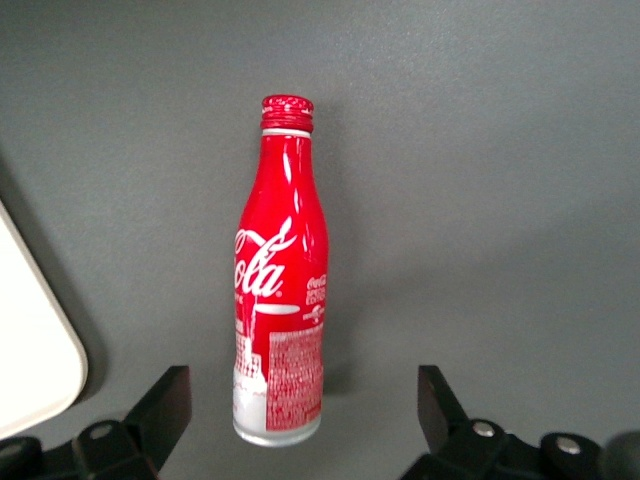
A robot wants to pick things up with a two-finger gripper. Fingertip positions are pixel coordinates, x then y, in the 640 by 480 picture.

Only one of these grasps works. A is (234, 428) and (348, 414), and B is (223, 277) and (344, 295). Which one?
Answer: B

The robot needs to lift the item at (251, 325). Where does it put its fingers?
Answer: [[222, 264], [346, 270]]

